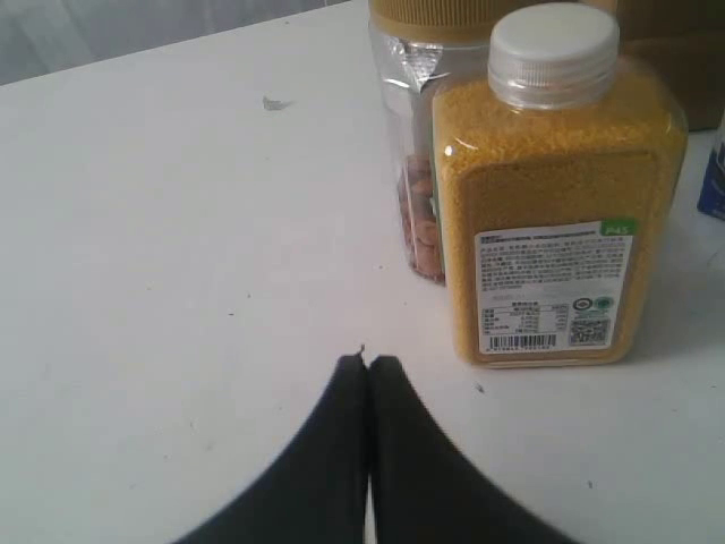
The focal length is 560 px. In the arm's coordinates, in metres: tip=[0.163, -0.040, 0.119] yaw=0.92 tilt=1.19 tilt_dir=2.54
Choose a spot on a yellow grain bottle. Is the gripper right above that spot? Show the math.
Yellow grain bottle: at (555, 203)
Spot straight below the gripper: below the picture
Offset right in the picture: about 0.064 m
Offset up in the picture: about 0.088 m
Picture right, in the arm's axes = (cos(yaw), sin(yaw)) = (cos(0.92), sin(0.92)) = (0.606, 0.796)
Picture up, in the arm's axes = (-sin(yaw), cos(yaw)) = (-0.796, 0.606)
Move = offset right * picture right + offset up * picture up = 0.064 * (0.606, 0.796) + 0.088 * (-0.796, 0.606) = (-0.031, 0.104) m
Target = tip + move = (0.163, -0.040) + (-0.031, 0.104) = (0.132, 0.064) m
Length of the move = sqrt((-0.031)^2 + 0.104^2) = 0.109 m
Lined up (within 0.02 m)? 0.109 >= 0.02, so no
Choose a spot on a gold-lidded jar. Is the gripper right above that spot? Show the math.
Gold-lidded jar: at (412, 171)
Spot straight below the gripper: below the picture
Offset right in the picture: about 0.017 m
Offset up in the picture: about 0.158 m
Picture right, in the arm's axes = (cos(yaw), sin(yaw)) = (cos(0.92), sin(0.92)) = (0.606, 0.796)
Picture up, in the arm's axes = (-sin(yaw), cos(yaw)) = (-0.796, 0.606)
Move = offset right * picture right + offset up * picture up = 0.017 * (0.606, 0.796) + 0.158 * (-0.796, 0.606) = (-0.115, 0.109) m
Target = tip + move = (0.163, -0.040) + (-0.115, 0.109) = (0.048, 0.069) m
Length of the move = sqrt((-0.115)^2 + 0.109^2) = 0.158 m
Lined up (within 0.02 m)? 0.158 >= 0.02, so no
